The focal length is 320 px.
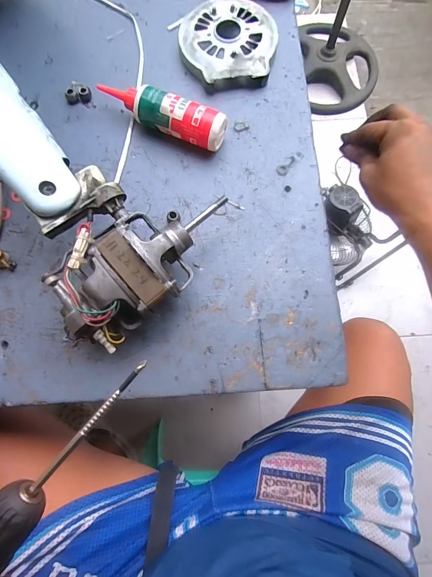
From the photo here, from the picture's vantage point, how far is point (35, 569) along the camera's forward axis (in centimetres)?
36.6

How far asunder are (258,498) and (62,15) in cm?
70.0

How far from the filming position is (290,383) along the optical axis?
335 millimetres

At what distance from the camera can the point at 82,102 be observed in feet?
1.374

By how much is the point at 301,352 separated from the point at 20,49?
0.533m

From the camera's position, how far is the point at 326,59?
1423mm

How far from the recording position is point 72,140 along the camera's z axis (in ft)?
1.328

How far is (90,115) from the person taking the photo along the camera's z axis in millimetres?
416

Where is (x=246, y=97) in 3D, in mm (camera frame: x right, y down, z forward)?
(40, -248, 425)

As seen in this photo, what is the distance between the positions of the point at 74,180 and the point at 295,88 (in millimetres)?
313

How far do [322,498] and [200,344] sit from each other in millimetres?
256

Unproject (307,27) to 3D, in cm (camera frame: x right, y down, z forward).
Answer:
(44.0, -125.1, 158.0)

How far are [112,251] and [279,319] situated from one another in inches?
7.41

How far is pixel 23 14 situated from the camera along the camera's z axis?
1.492 ft

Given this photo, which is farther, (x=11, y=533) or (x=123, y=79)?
(x=123, y=79)

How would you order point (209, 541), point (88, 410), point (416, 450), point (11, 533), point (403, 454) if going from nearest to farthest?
point (11, 533), point (209, 541), point (403, 454), point (88, 410), point (416, 450)

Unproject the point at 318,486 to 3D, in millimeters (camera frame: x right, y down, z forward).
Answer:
(132, 255, 406)

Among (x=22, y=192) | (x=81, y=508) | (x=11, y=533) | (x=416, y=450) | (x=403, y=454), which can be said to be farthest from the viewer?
(x=416, y=450)

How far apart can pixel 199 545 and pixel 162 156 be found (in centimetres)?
44.4

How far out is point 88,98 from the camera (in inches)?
16.51

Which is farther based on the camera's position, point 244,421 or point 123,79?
point 244,421

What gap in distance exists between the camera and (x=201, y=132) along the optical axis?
0.372 m

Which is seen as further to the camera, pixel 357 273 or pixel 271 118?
pixel 357 273
